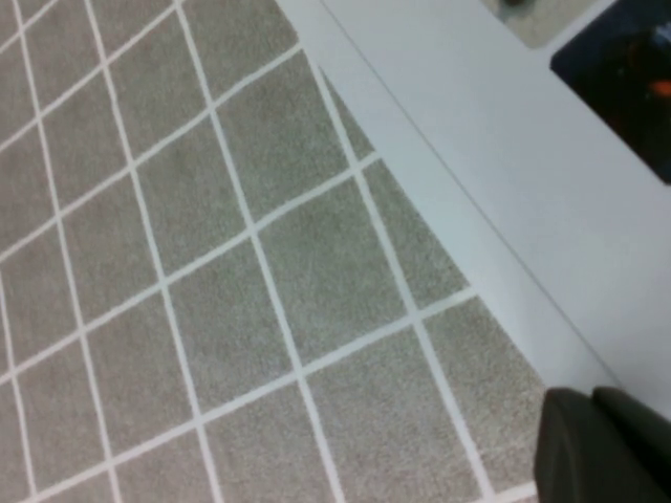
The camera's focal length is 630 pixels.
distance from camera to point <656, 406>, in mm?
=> Approximately 133mm
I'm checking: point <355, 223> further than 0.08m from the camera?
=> Yes
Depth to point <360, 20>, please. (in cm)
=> Approximately 18.3cm
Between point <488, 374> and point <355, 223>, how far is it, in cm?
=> Approximately 5.6cm
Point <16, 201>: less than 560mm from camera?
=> Yes
